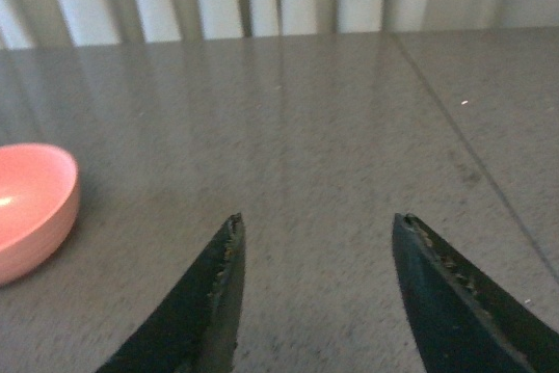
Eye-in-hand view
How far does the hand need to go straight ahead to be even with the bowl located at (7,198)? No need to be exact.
8 in

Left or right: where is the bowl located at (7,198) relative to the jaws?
Left

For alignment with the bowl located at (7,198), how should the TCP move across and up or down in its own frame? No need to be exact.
Left 9 in, down 6 in

